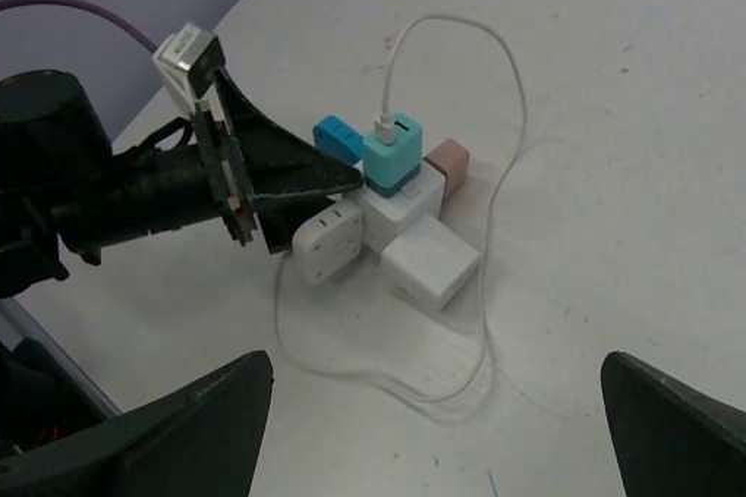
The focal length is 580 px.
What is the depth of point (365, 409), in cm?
43.5
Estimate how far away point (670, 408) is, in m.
0.106
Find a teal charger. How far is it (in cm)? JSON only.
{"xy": [392, 166], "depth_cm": 39.2}
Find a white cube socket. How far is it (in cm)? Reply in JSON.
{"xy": [427, 261], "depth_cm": 41.8}
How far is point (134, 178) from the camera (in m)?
0.365
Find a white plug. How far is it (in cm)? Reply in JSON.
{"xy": [327, 242], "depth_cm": 41.4}
